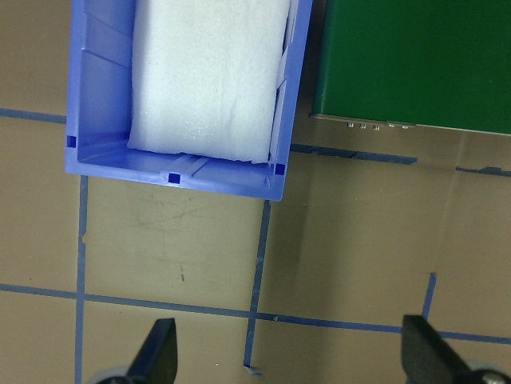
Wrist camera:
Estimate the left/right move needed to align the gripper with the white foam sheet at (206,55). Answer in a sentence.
The left-right offset of the white foam sheet with respect to the end effector is 70 millimetres left.
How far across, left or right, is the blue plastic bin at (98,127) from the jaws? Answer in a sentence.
Lining my fingers up with the blue plastic bin takes a sideways move of 170 millimetres left.
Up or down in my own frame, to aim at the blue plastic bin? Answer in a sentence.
To face the blue plastic bin head-on, the arm should shift in its camera frame up.
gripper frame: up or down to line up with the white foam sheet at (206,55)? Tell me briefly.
It's up.
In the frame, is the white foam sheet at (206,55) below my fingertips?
No.
